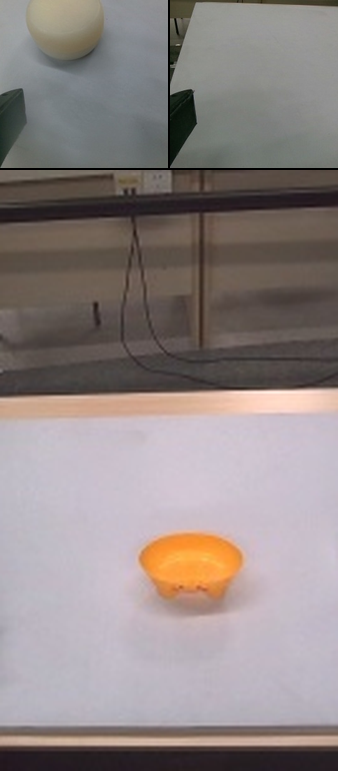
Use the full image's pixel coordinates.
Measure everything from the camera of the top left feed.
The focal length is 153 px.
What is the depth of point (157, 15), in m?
0.165
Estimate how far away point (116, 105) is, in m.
0.128
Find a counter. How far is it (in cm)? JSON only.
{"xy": [152, 52], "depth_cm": 14.7}
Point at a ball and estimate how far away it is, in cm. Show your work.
Pixel: (65, 26)
Edge pixels: (29, 30), (102, 30)
Span in the image = 102 - 29 = 73 px
Physical span ≈ 6.0 cm
Distance from the camera = focal length * physical span / span in the image = 153 * 6.0 / 73 = 12.6 cm
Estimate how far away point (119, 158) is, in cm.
11.3
